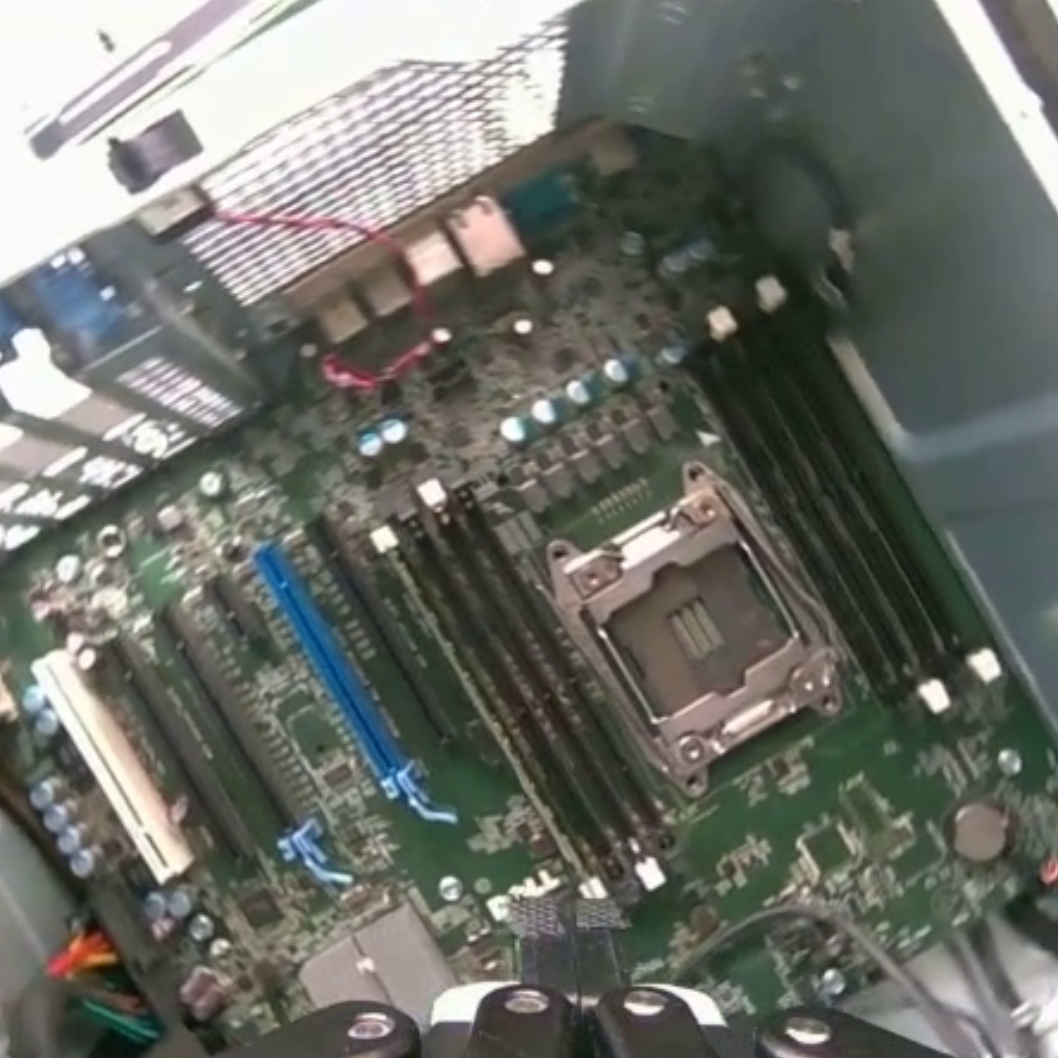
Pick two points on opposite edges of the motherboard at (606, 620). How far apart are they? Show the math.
Physical span ≈ 32.3 cm
Edge pixels: (90, 892), (894, 470)
Span in pixels = √((894 − 90)² + (892 − 470)²) = 908 px
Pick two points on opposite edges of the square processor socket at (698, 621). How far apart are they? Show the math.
Physical span ≈ 8.5 cm
Edge pixels: (640, 523), (763, 730)
Span in pixels = √((763 − 640)² + (730 − 523)²) = 241 px
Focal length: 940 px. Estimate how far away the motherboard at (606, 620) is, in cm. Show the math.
Depth = focal length × physical span ÷ span in pixels = 940 × 32.3 ÷ 908 = 33.4 cm
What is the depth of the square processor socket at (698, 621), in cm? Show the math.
Depth = focal length × physical span ÷ span in pixels = 940 × 8.5 ÷ 241 = 33.2 cm
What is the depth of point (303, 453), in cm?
33.2
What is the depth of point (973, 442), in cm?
28.5
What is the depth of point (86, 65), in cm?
33.1
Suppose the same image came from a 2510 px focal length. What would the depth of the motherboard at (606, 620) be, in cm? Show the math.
Depth = focal length × physical span ÷ span in pixels = 2510 × 32.3 ÷ 908 = 89.3 cm
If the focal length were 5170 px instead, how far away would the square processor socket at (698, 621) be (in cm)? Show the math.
Depth = focal length × physical span ÷ span in pixels = 5170 × 8.5 ÷ 241 = 182.3 cm
